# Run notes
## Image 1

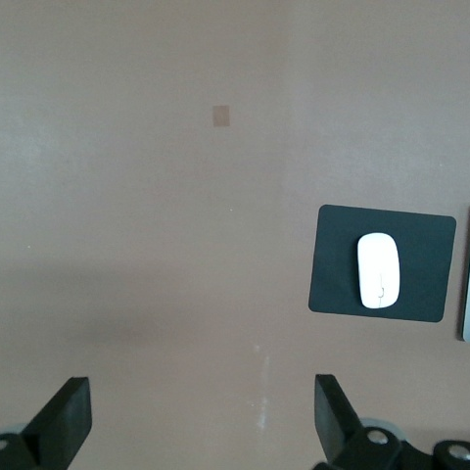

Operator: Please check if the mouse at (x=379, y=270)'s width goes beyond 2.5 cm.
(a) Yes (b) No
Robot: a
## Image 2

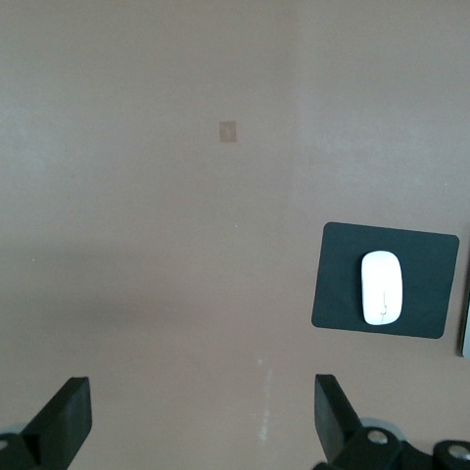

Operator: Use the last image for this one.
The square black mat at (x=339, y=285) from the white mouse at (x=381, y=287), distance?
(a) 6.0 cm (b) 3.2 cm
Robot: a
